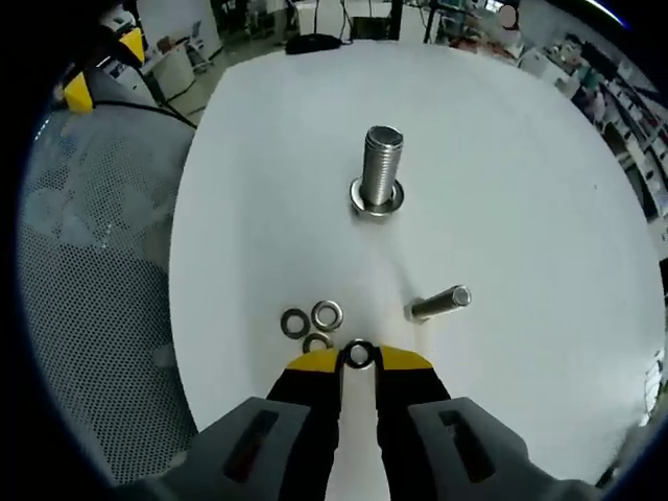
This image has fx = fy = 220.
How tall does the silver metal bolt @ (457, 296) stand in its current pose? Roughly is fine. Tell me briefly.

I'd say 61 mm.

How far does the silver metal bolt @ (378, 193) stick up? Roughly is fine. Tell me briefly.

It's 67 mm tall.

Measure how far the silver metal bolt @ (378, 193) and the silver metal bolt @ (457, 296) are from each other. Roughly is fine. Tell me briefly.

approx 79 mm

